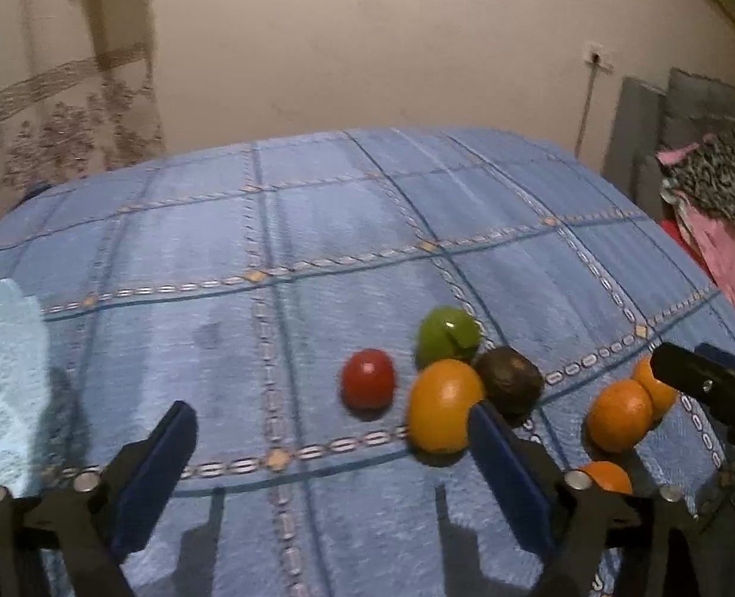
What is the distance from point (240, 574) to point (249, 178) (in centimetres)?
34.6

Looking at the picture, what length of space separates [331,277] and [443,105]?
1.060 metres

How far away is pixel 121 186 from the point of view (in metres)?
0.339

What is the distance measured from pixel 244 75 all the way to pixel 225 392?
1015 millimetres

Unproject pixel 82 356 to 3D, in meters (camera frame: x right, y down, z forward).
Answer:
(-0.177, 0.036, 0.176)

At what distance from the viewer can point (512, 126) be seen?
1147mm

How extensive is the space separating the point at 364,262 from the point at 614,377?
0.618 feet

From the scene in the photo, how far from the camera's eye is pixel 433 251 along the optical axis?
271 mm

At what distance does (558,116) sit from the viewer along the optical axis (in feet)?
3.731

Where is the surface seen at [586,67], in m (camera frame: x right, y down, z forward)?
(0.859, -0.871, 1.009)

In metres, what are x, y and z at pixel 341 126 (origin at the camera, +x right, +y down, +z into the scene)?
(-0.072, -0.532, 1.050)

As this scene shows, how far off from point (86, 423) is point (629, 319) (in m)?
0.359

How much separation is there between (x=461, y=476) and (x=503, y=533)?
3.5 centimetres

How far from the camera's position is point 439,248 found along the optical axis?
0.899 feet

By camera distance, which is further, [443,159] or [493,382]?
[443,159]

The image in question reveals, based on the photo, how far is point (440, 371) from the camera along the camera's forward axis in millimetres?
159

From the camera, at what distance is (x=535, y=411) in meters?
0.178

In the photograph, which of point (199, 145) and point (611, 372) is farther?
point (199, 145)

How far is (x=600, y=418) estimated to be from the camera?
0.503 feet

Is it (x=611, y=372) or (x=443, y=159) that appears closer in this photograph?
(x=611, y=372)

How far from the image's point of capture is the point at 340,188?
33.5cm

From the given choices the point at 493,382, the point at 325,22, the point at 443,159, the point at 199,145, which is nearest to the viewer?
the point at 493,382

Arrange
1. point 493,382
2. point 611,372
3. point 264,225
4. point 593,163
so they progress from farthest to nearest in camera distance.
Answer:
point 593,163 > point 264,225 > point 611,372 > point 493,382
